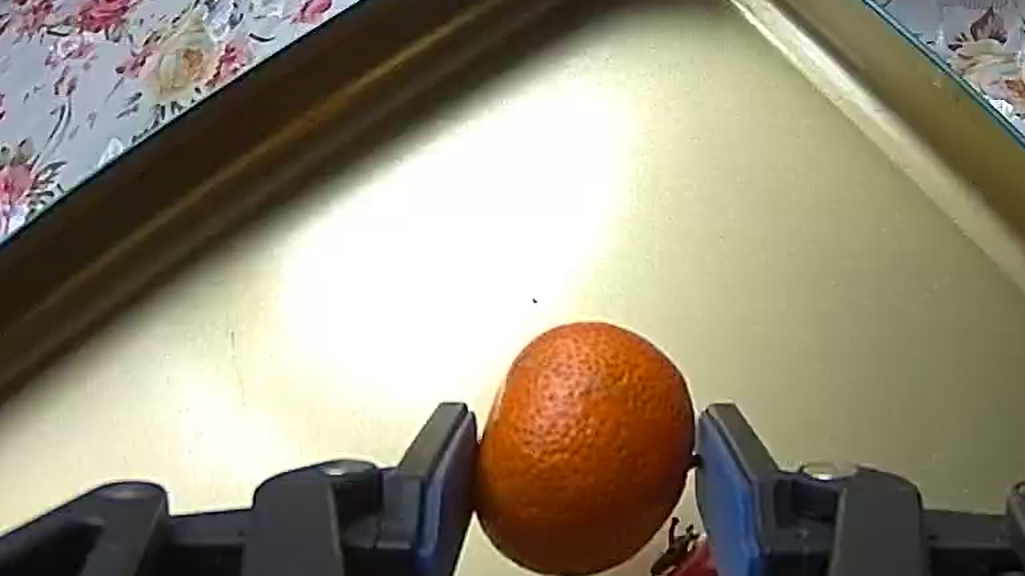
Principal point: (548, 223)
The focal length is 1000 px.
Prompt: Express the location of the mandarin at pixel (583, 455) relative to the camera as a 3D vector in m, with the axes being x right, y down, z forward.
Response: (-0.001, 0.034, 0.120)

